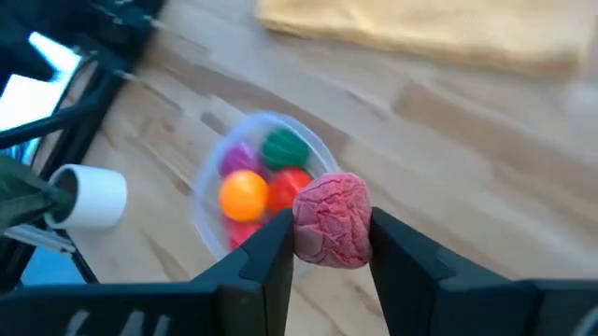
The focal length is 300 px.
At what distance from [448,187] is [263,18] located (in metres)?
0.33

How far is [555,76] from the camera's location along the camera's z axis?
27.8 cm

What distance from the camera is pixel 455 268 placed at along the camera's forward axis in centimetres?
6.3

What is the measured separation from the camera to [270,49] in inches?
17.27

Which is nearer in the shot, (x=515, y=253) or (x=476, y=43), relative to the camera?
(x=515, y=253)

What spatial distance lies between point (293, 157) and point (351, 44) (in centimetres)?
16.5

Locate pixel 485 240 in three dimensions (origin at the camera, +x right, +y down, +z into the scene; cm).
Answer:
(16.8, 6.4, 27.6)

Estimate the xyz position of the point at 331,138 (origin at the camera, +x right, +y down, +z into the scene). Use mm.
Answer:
(36, -38, 367)

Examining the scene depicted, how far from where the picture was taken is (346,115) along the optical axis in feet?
1.19

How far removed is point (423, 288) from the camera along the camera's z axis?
0.211 feet

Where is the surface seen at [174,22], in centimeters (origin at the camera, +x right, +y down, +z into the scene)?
(-23.4, -27.2, 55.7)

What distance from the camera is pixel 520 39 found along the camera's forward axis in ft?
0.95

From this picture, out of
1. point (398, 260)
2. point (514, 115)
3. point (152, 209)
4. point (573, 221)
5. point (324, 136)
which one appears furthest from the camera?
point (152, 209)

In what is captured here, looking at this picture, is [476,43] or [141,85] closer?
[476,43]

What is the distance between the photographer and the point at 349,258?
0.302 ft

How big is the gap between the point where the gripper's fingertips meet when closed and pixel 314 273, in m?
0.25

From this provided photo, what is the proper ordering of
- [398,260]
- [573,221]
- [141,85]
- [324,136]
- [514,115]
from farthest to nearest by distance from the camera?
1. [141,85]
2. [324,136]
3. [514,115]
4. [573,221]
5. [398,260]

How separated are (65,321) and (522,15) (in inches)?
15.58

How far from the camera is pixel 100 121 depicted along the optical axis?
1.958ft

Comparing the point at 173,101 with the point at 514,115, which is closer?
the point at 514,115

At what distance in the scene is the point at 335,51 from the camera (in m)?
0.39

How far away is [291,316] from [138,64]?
0.54 metres

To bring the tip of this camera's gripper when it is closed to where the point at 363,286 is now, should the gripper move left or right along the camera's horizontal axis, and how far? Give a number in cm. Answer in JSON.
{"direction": "right", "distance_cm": 5.5}

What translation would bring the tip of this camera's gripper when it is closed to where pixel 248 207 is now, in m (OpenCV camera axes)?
(-0.069, 0.023, 0.228)

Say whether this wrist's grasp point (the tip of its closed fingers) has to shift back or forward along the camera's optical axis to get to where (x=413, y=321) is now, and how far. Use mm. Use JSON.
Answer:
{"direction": "back", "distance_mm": 40}

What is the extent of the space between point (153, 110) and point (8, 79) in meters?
0.24

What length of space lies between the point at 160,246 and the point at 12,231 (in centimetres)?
29.9
